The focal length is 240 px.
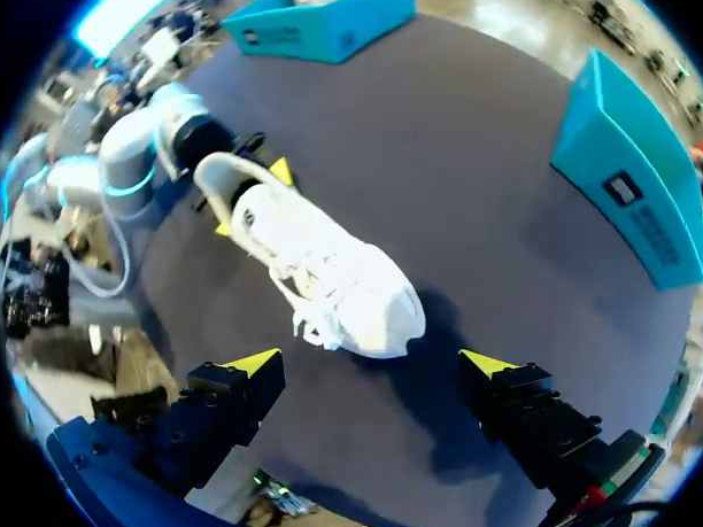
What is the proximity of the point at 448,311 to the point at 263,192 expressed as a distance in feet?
0.739

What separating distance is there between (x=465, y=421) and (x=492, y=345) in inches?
4.10

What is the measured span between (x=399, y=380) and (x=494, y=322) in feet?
0.427

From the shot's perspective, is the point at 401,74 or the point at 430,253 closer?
the point at 430,253

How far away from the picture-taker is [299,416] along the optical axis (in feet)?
0.876

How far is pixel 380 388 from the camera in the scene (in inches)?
9.98

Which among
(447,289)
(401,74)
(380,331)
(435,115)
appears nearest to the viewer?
(380,331)

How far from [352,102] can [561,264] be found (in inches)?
15.10

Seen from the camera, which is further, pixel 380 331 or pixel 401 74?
pixel 401 74

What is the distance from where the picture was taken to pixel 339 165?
30.4cm

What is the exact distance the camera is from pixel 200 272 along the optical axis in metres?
0.329

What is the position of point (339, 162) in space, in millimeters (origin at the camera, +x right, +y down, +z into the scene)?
(-18, -136, 305)

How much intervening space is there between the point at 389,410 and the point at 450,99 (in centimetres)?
44.6

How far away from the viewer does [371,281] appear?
0.201 meters

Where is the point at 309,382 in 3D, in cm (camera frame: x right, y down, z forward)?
(-5.4, 14.7, 27.1)

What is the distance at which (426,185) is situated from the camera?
277 mm

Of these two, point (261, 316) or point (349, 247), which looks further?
point (261, 316)

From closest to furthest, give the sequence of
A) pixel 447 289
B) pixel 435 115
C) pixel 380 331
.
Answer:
pixel 380 331 → pixel 447 289 → pixel 435 115

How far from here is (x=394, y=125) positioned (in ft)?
0.978

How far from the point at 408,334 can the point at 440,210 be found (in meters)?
0.152

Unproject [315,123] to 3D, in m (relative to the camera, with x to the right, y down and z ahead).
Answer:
(-0.059, -0.215, 0.326)

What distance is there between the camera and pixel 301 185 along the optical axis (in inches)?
12.26

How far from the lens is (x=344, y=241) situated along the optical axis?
0.684 feet
